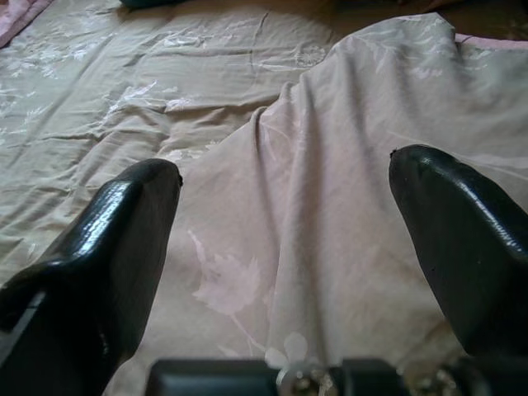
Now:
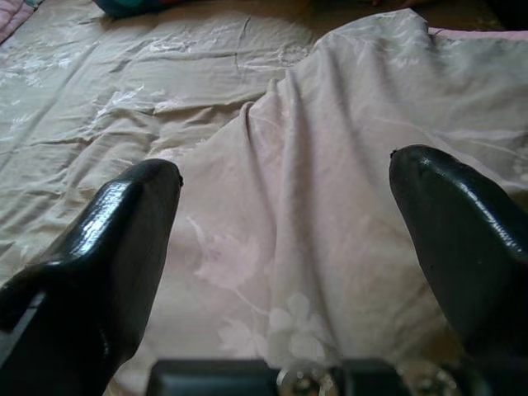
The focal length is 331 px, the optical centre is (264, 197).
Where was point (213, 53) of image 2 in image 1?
[227, 49]
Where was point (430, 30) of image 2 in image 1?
[457, 37]
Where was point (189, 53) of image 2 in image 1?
[203, 49]
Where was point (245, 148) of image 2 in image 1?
[253, 159]
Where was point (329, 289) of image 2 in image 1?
[330, 327]
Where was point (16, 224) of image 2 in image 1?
[25, 221]
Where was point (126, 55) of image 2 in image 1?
[140, 49]
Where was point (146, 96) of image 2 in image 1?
[158, 92]
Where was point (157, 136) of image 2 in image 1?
[167, 135]
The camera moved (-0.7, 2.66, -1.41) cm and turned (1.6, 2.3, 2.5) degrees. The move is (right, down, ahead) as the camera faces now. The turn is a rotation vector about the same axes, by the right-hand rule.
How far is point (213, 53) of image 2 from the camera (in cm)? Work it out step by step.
Same point in image 1: (227, 49)
Lens distortion: small
Without the rotation = (227, 49) rotated by (-1.6, -2.3, -2.5) degrees = (208, 61)
Parallax in y = 61 − 53 = 8 px, too small to triangulate
Estimated depth ≈ 75.8 cm
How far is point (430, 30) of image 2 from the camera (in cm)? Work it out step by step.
Same point in image 1: (457, 37)
Lens distortion: small
Without the rotation = (457, 37) rotated by (-1.6, -2.3, -2.5) degrees = (431, 44)
Parallax in y = 44 − 30 = 14 px
Pixels from centre = 44 − 197 = -153 px
Depth = (focal length × move down − pixels from centre × move ahead) ÷ parallax = (331 × 2.66 − (-153) × (-1.41)) ÷ 14 = (880.46 − 215.73) ÷ 14 = 664.73 ÷ 14 = 47.5 cm
